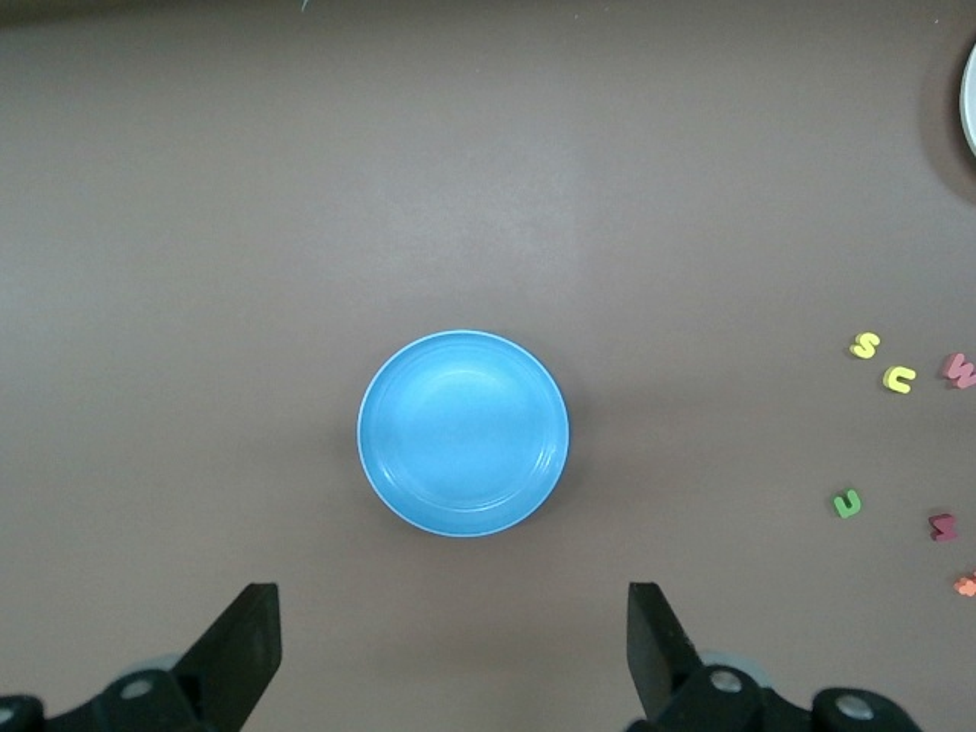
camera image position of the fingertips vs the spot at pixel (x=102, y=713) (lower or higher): higher
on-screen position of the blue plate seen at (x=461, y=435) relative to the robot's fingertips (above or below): above
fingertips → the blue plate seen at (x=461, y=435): 41 cm
